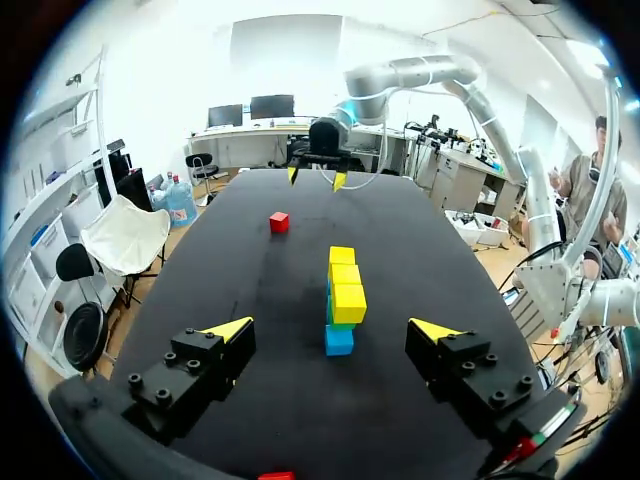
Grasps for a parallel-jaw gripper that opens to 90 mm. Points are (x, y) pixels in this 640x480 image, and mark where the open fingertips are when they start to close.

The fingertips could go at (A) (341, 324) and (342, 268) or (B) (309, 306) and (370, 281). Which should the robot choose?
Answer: B

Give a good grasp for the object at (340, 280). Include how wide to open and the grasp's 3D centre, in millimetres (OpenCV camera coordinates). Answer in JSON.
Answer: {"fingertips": [[318, 292], [366, 291]], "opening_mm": 58, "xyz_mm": [16, 57, 249]}

